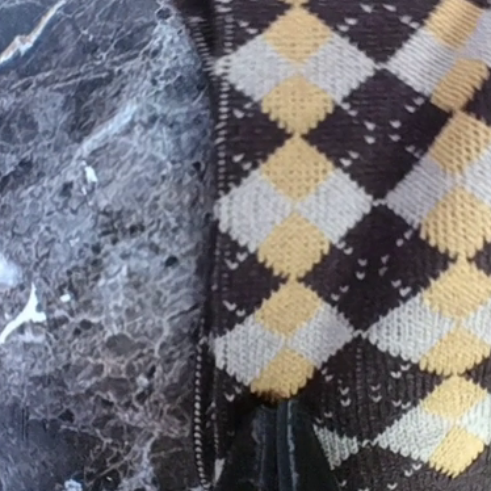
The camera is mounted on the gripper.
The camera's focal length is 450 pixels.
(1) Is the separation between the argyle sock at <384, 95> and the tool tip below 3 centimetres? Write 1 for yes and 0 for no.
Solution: 0
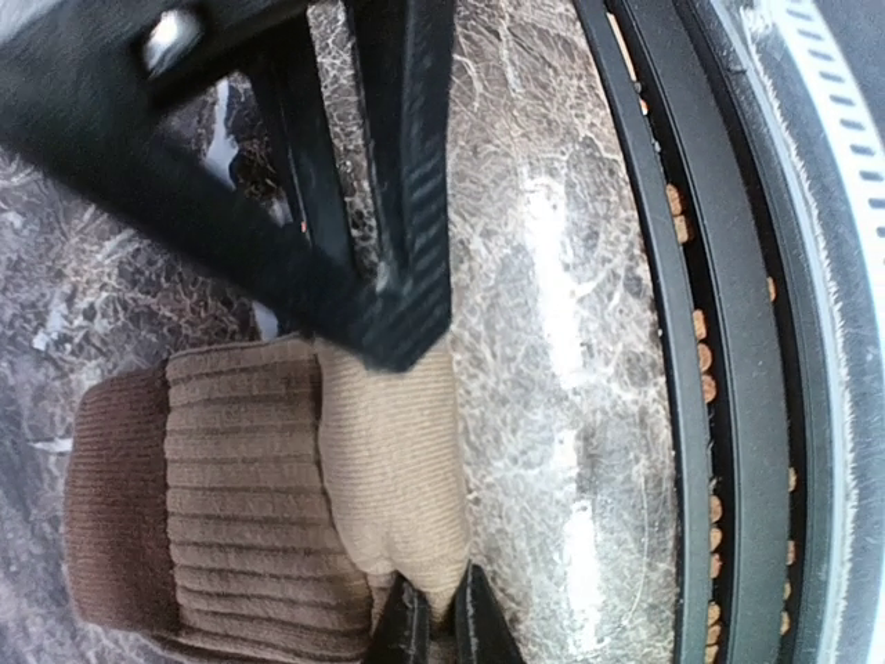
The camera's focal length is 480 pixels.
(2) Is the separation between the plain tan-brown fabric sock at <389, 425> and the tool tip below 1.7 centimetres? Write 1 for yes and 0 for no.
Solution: 0
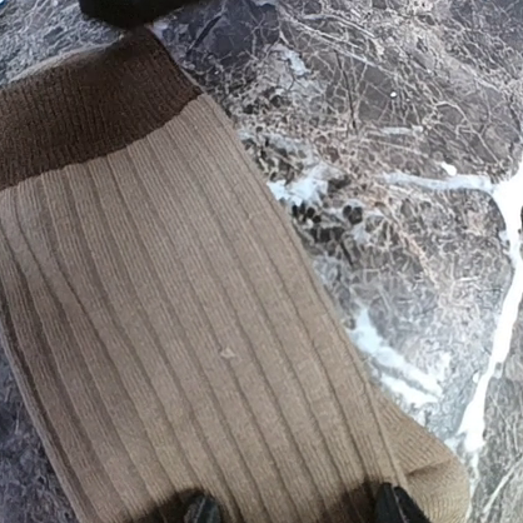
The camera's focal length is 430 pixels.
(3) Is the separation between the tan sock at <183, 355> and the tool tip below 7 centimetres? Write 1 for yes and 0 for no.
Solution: 1
